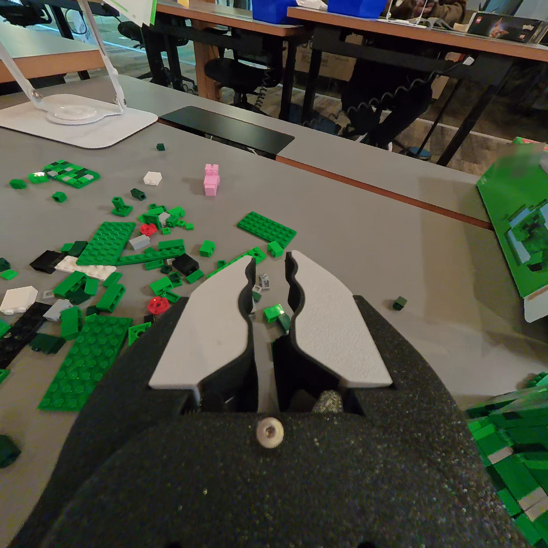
Q: Of the two, pixel x=102, y=66 and pixel x=397, y=393, which is closest to the camera?
A: pixel x=397, y=393
B: pixel x=102, y=66
A: A
Q: For my depth test, please say which of pixel x=312, y=356 and pixel x=44, y=305 is the farther object.
A: pixel x=312, y=356
B: pixel x=44, y=305
A: B
Q: In this picture, how far from the camera is pixel x=527, y=299?
A: 0.149 meters
B: 0.231 meters
A: B
Q: Report the depth value at pixel x=289, y=139.
A: 0.275 meters
B: 0.710 meters
C: 0.442 meters
A: C
Q: Estimate the camera's range to pixel x=229, y=337.
A: 0.077 meters
B: 0.034 meters
C: 0.051 meters
A: A
